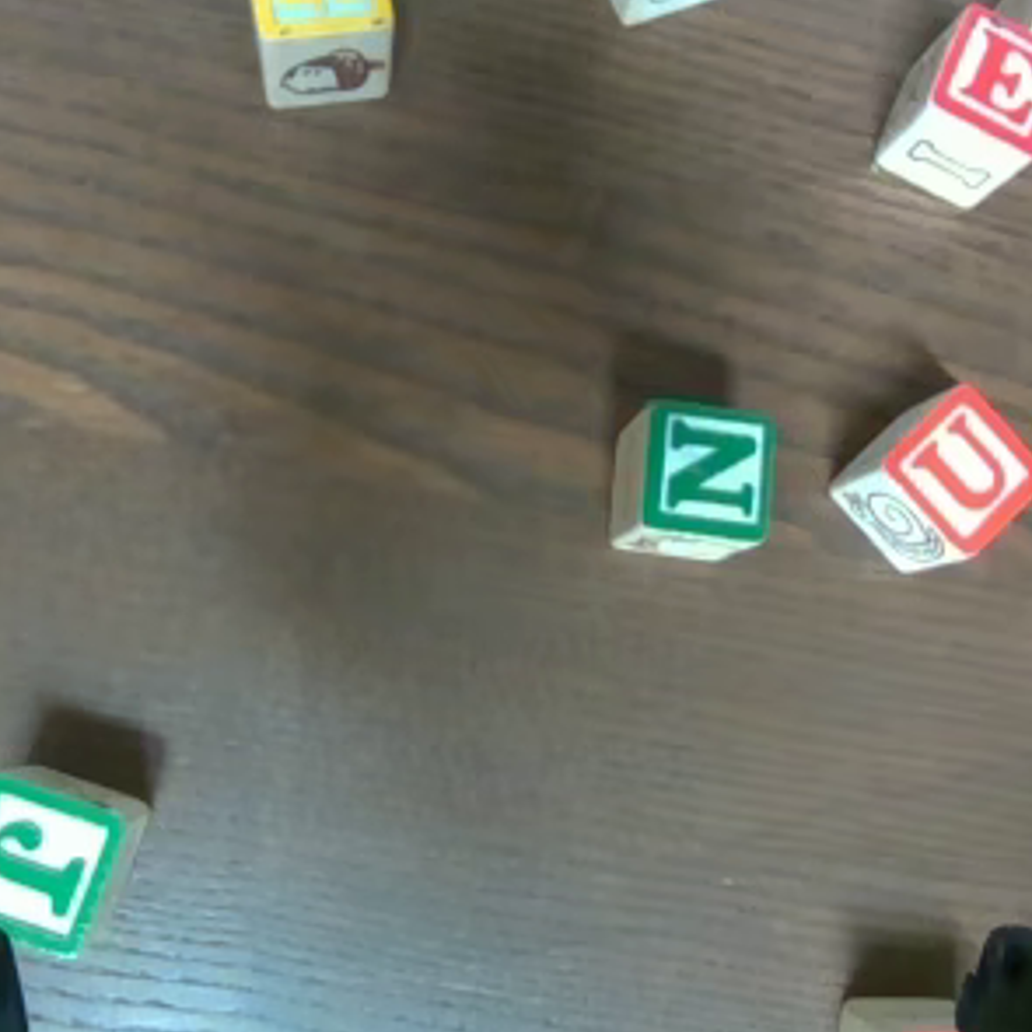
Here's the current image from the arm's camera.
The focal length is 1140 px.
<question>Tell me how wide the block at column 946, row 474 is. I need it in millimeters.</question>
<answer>39 millimetres.</answer>
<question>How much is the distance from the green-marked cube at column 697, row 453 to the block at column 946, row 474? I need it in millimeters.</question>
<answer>58 millimetres.</answer>
